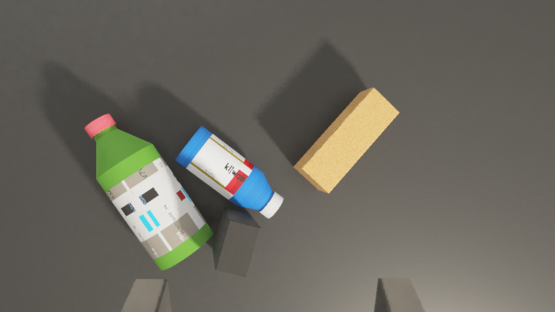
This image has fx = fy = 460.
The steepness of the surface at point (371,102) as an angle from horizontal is 0°.
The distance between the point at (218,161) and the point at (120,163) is 0.102m.
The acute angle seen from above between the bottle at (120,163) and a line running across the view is 56°.
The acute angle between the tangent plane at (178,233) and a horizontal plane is 12°.
